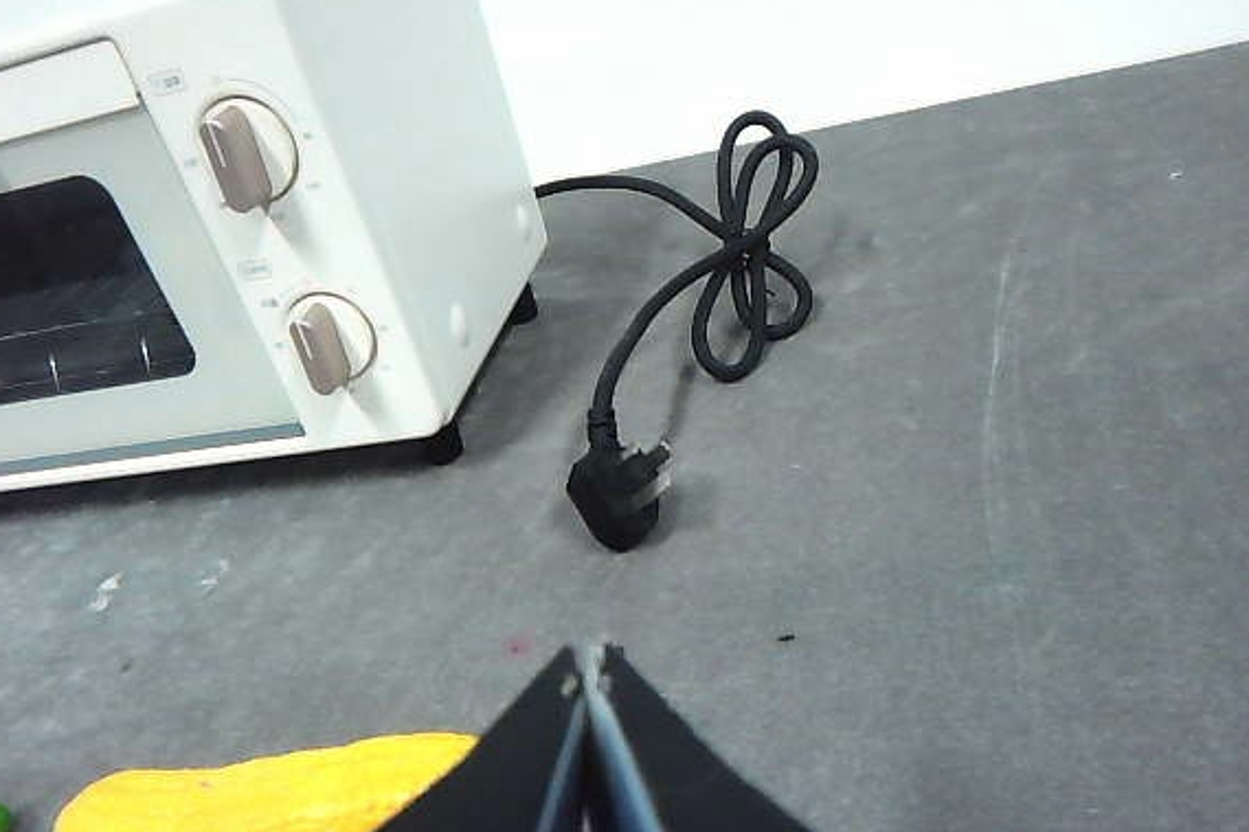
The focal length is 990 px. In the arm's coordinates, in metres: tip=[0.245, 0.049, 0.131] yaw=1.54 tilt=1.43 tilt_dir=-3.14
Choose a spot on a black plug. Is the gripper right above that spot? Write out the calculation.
Black plug: at (617, 484)
Going straight down, the gripper lands: below the image
Error right in the image ≈ -0.007 m
Error up in the image ≈ 0.198 m
Image right, in the arm's axes = (cos(yaw), sin(yaw)) = (cos(1.54), sin(1.54)) = (0.031, 1.000)
Image up, in the arm's axes = (-sin(yaw), cos(yaw)) = (-1.000, 0.031)
Move = error right × image right + error up × image up = -0.007 × (0.031, 1.000) + 0.198 × (-1.000, 0.031) = (-0.198, -0.001) m
Goal = tip + move = (0.245, 0.049) + (-0.198, -0.001) = (0.047, 0.048) m
Distance to move = √((-0.198)² + (-0.001)²) = 0.198 m
Lined up (within 0.02 m)? 0.198 ≥ 0.02, so no
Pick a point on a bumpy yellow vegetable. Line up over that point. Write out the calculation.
Bumpy yellow vegetable: at (310, 802)
Going straight down, the gripper lands: below the image
Error right in the image ≈ -0.088 m
Error up in the image ≈ 0.072 m
Image right, in the arm's axes = (cos(yaw), sin(yaw)) = (cos(1.54), sin(1.54)) = (0.031, 1.000)
Image up, in the arm's axes = (-sin(yaw), cos(yaw)) = (-1.000, 0.031)
Move = error right × image right + error up × image up = -0.088 × (0.031, 1.000) + 0.072 × (-1.000, 0.031) = (-0.075, -0.086) m
Goal = tip + move = (0.245, 0.049) + (-0.075, -0.086) = (0.170, -0.037) m
Distance to move = √((-0.075)² + (-0.086)²) = 0.114 m
Already lined up (within 0.02 m)? 0.114 ≥ 0.02, so no
